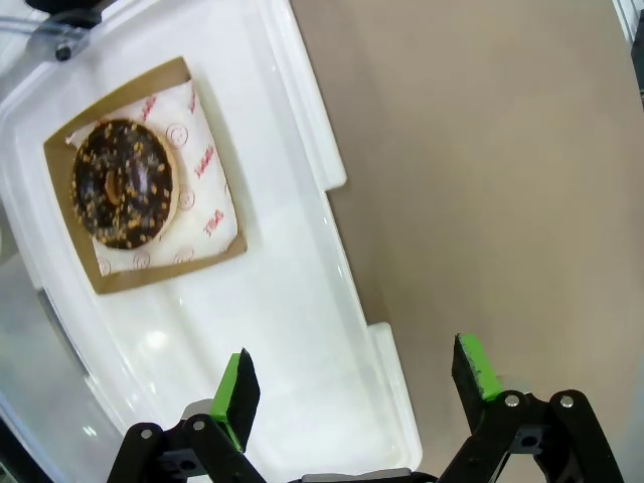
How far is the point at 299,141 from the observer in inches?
8.82

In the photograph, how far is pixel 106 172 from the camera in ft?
0.72

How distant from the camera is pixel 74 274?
284 millimetres

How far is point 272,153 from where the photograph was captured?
0.23 meters

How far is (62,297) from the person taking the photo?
11.49 inches

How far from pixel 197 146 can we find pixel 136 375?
23.0 centimetres

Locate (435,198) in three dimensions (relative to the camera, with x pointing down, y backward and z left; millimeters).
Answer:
(-32, -239, -78)

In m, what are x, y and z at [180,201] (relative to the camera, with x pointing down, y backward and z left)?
(-0.032, -0.248, 0.101)

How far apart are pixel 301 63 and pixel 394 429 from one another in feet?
0.95

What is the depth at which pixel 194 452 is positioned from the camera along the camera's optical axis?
8.8 cm

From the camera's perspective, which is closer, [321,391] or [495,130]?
[495,130]

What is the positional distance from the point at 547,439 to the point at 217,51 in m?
0.27

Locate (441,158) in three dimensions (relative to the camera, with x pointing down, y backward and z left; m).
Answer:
(-0.059, -0.230, -0.080)

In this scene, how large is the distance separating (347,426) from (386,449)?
0.05 m

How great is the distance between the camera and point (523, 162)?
0.22m

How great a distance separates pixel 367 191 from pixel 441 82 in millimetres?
90

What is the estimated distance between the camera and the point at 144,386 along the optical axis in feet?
1.03

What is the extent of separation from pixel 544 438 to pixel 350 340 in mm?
187

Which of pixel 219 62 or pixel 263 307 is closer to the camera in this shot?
pixel 219 62

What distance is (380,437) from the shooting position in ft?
0.97
